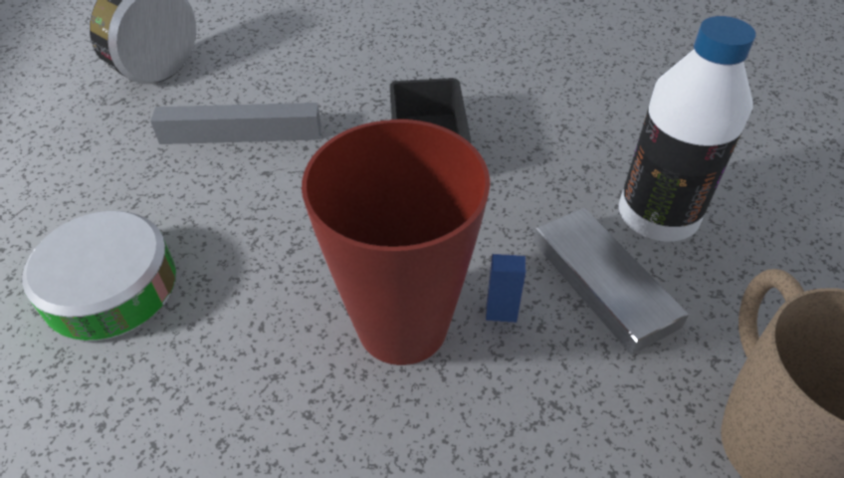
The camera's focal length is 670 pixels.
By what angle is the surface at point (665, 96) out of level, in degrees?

61°

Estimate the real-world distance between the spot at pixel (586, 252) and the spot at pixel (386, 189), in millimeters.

146 mm

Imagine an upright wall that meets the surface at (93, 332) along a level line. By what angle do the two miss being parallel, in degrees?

0°

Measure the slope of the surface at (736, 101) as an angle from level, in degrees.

61°

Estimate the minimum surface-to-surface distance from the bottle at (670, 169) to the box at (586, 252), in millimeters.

28 mm

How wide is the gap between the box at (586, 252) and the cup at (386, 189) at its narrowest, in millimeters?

80 mm

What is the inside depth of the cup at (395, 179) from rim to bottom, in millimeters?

119 mm

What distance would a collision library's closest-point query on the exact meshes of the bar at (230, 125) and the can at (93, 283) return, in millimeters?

103 mm

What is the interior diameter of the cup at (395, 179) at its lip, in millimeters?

87 mm

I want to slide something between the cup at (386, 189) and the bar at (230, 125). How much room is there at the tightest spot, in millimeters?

159 mm

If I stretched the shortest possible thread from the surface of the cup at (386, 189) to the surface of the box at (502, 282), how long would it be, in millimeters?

16 mm

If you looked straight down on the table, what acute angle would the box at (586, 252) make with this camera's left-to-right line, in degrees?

61°

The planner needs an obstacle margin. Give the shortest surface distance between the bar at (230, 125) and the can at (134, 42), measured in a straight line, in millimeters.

52 mm

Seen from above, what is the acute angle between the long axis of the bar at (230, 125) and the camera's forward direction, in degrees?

88°

